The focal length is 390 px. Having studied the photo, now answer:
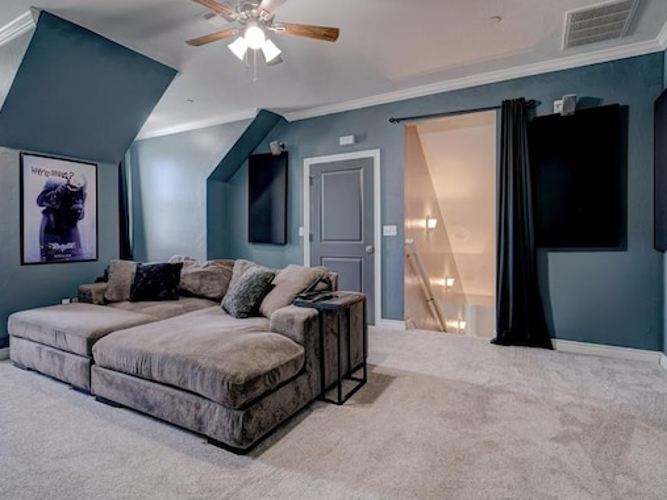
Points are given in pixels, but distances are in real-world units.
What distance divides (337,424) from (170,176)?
494 cm

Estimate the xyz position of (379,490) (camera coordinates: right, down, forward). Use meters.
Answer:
(0.20, 1.07, 1.77)

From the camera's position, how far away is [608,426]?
7.80 ft

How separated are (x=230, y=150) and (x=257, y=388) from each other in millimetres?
4065

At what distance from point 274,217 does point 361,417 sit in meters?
3.52

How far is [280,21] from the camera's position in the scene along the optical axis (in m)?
2.94

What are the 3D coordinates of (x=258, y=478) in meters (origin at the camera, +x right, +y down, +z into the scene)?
(-0.36, 1.07, 1.83)

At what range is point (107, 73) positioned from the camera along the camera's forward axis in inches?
133

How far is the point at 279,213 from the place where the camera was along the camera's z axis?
5.41 m

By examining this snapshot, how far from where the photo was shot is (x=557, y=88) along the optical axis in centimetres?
384

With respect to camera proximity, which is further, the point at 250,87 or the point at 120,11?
the point at 250,87

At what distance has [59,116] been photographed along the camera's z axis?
3458 mm

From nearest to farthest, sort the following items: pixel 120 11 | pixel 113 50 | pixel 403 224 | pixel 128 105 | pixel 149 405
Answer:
1. pixel 149 405
2. pixel 120 11
3. pixel 113 50
4. pixel 128 105
5. pixel 403 224

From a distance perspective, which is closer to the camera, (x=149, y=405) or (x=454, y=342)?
(x=149, y=405)

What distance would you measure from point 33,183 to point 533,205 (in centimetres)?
485

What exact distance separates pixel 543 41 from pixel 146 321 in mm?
4041

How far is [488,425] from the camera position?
7.80 feet

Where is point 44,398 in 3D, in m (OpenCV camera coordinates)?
(-2.03, 1.04, 2.64)

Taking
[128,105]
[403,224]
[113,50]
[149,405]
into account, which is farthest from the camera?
[403,224]

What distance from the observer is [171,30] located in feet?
9.90

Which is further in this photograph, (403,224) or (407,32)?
(403,224)

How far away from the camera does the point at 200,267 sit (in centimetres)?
390

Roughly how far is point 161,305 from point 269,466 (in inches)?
80.4
